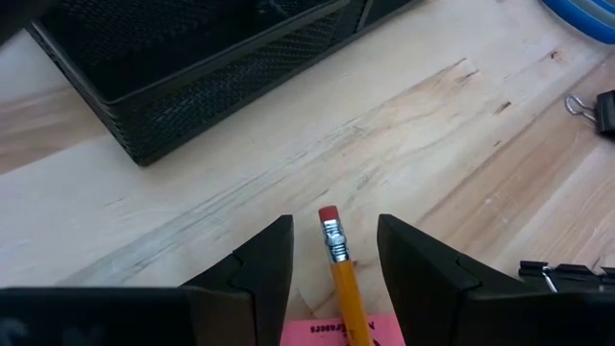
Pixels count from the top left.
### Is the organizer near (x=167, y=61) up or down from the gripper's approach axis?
In the gripper's frame, pointing straight at the organizer near (x=167, y=61) requires the gripper to move up.

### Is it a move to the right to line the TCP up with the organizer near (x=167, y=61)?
no

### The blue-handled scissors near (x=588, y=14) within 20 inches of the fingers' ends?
yes

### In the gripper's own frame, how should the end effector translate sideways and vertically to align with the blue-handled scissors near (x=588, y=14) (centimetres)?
The in-plane displacement from the gripper axis to the blue-handled scissors near (x=588, y=14) amounts to 18.6 centimetres right and 8.8 centimetres up.

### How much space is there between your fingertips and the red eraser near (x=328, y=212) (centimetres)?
The fingertips are 0.8 centimetres from the red eraser near (x=328, y=212).

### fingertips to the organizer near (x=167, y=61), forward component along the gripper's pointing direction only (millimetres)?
Close to 48 millimetres.

